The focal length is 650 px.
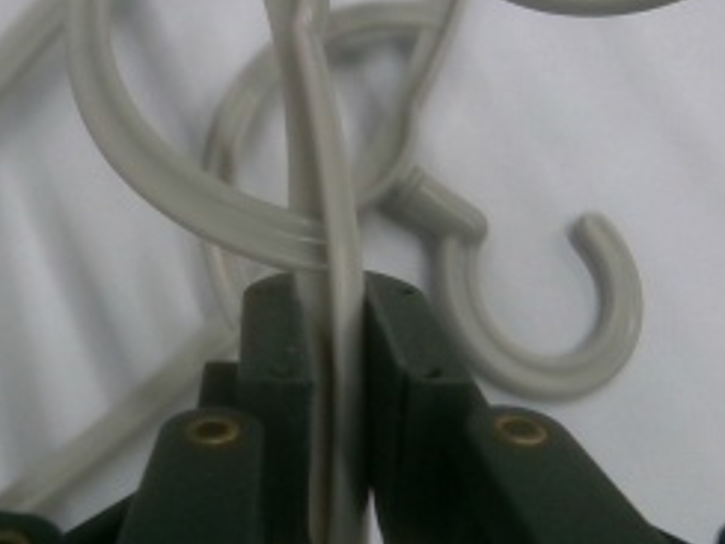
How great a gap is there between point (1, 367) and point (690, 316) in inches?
7.70

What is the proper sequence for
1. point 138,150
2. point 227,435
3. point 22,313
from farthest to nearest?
1. point 22,313
2. point 138,150
3. point 227,435

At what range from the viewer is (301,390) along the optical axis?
0.072m

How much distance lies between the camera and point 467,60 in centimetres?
21.6

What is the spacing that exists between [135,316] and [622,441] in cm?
13.7

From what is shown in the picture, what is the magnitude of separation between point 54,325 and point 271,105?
0.088 metres

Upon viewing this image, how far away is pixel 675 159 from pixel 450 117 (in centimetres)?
7.9

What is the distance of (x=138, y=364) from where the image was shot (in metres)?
0.155

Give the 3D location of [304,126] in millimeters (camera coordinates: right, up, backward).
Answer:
(-9, 22, -96)

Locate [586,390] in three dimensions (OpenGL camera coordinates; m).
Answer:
(0.060, -0.033, -0.186)

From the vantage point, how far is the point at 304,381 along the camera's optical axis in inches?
2.84

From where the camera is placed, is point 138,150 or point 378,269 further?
point 378,269

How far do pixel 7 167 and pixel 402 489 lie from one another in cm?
14.0

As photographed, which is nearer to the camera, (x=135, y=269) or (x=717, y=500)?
(x=135, y=269)

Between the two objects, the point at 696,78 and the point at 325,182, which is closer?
the point at 325,182

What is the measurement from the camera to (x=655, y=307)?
20.7 centimetres

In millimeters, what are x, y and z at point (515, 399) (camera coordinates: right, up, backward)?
(41, -35, -183)

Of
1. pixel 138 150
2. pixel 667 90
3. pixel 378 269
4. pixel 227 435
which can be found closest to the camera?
pixel 227 435

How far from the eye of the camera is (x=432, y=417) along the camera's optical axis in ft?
0.243

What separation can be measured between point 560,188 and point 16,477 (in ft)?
0.569

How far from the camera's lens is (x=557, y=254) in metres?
0.202

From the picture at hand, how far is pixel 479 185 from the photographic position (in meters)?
0.202

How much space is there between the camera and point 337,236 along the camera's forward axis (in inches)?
3.69
